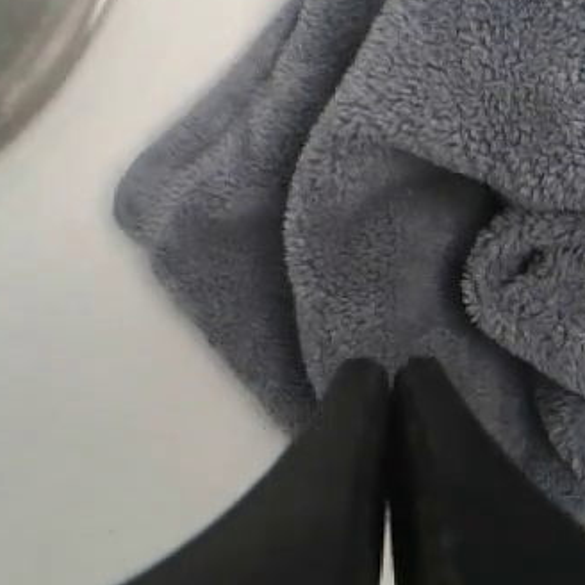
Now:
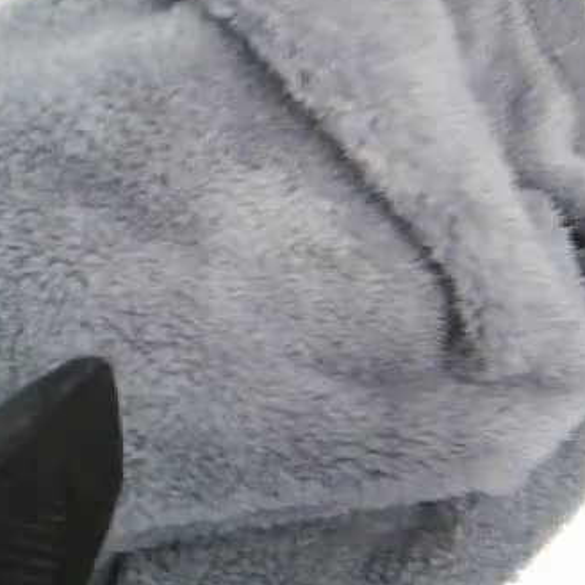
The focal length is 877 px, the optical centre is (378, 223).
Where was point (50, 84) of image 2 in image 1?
out of view
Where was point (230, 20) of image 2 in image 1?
out of view
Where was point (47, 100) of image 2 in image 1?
out of view
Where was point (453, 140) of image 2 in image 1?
out of view
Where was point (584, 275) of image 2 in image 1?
out of view
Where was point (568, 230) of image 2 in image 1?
out of view
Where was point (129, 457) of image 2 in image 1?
out of view
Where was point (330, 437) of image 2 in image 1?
out of view
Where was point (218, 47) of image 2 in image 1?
out of view
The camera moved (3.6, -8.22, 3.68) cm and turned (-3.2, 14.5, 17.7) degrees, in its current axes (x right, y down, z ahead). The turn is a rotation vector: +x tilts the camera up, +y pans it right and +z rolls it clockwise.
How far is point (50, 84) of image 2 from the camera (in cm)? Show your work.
In image 1: out of view, so can't triangulate
Depth ~ 15.5 cm
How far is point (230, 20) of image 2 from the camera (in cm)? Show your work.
In image 1: out of view, so can't triangulate
Depth ~ 14.9 cm
